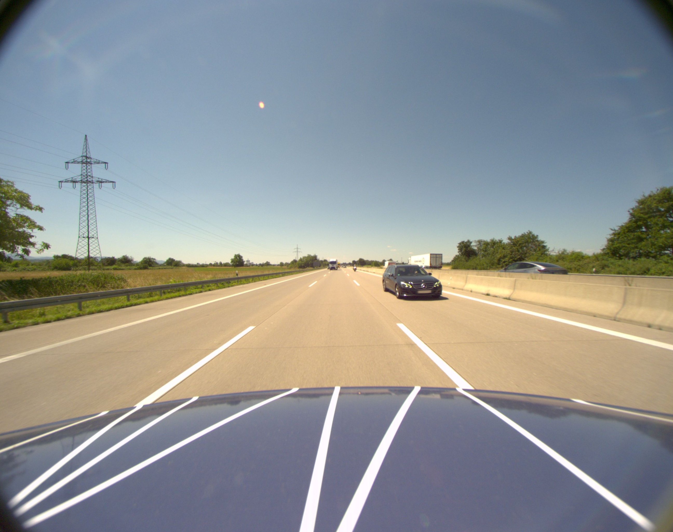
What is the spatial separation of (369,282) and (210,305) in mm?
13655

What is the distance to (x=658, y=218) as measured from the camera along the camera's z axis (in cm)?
2702

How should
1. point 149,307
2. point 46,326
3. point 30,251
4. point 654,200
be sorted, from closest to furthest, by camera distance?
point 46,326
point 149,307
point 30,251
point 654,200

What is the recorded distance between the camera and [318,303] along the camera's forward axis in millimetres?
10395

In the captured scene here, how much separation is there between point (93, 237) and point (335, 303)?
263 feet

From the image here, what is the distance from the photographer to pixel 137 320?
7.97 metres

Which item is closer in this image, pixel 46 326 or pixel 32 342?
pixel 32 342

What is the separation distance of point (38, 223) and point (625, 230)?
192 ft

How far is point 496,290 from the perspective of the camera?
10245 mm

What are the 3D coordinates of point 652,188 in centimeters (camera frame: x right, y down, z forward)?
(3802, -963, 2858)

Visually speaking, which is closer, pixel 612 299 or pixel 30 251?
pixel 612 299

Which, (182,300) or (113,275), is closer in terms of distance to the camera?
(182,300)

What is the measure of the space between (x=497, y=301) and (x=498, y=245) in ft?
190

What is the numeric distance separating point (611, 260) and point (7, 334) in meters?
48.4

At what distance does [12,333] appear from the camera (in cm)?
661

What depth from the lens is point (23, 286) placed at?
546 inches

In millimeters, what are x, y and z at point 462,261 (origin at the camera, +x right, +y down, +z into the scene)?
(30301, -1776, 57703)

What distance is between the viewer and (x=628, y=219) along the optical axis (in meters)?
28.8

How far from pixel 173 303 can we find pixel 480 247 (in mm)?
65561

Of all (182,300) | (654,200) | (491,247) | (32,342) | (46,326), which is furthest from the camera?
(491,247)

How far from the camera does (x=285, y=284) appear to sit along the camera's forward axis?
21916 millimetres

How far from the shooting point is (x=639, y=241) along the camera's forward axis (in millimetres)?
28016

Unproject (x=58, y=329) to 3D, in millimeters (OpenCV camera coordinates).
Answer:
(-8318, 1816, 7039)
